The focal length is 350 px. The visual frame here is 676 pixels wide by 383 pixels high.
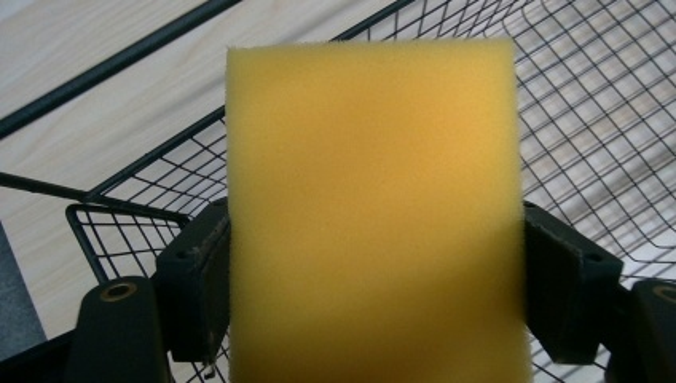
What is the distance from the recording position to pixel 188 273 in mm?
61

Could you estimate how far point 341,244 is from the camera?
7.2cm

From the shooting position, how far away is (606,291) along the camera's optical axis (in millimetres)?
62

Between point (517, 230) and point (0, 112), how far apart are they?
0.961 feet

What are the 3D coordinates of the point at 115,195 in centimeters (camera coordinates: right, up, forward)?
(-13.0, -0.2, 20.1)

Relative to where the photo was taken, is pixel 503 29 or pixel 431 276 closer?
pixel 431 276

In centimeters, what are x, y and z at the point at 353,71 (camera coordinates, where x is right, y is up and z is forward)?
(0.3, 2.5, 7.2)

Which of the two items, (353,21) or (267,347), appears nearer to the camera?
(267,347)

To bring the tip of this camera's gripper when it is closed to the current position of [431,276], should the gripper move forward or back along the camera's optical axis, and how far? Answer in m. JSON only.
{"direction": "back", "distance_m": 0.042}

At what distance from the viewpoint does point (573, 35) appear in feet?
0.640

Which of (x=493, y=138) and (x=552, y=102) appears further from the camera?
(x=552, y=102)

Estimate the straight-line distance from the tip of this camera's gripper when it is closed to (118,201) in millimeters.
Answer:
98

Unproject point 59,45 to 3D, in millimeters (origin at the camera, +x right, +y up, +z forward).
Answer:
(-177, 93, 218)

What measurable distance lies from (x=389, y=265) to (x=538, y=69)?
180 mm

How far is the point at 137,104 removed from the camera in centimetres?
20.9

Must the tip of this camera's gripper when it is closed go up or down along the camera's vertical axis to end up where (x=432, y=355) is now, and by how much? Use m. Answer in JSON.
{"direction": "down", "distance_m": 0.026}

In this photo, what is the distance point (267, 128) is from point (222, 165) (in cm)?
13.2

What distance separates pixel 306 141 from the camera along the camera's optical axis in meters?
0.072

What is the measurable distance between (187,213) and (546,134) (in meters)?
0.203

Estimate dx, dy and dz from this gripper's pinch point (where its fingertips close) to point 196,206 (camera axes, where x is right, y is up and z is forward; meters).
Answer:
(-0.089, -0.001, 0.081)

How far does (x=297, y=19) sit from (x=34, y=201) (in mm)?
191

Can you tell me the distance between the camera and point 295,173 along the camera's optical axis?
0.073 m

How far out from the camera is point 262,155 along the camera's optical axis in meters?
0.073

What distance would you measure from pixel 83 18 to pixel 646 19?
0.337 metres

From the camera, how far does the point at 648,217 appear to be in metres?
0.179
